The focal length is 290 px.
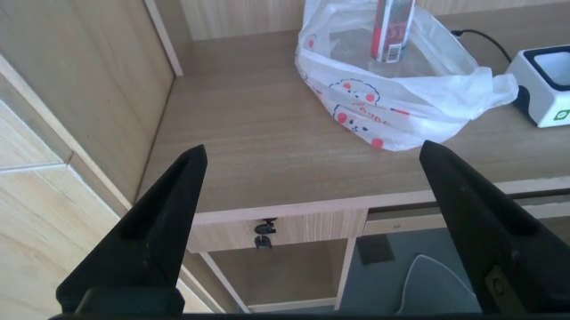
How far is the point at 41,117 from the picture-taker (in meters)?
0.267

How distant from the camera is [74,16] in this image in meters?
0.308

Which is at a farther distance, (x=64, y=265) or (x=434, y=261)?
(x=434, y=261)

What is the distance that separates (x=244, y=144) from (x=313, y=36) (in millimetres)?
219

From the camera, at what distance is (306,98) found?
50.4 centimetres

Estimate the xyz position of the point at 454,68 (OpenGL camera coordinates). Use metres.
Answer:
(0.263, 0.151, -0.454)

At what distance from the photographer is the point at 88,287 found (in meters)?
0.068

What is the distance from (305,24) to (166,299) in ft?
1.551

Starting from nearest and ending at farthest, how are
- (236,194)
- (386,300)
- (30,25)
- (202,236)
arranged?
(30,25), (236,194), (202,236), (386,300)

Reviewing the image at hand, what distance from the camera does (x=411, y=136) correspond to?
1.259ft

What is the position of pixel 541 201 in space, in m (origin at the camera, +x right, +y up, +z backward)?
(0.368, -0.052, -0.419)

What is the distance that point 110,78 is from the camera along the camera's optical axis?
1.207 ft

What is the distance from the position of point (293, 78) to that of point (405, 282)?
31.24 inches

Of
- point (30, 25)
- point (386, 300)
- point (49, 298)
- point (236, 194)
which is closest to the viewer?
point (30, 25)

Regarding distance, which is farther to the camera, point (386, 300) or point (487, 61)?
point (386, 300)

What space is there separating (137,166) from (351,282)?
0.818 meters

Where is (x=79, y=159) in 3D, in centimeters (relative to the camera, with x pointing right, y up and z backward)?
(-22.1, 0.6, -31.0)

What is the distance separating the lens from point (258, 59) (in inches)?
23.17

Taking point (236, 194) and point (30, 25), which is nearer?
point (30, 25)

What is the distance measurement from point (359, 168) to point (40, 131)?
357mm

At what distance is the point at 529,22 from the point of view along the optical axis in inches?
25.35

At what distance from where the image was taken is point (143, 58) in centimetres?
45.7

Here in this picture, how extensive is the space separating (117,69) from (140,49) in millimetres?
82
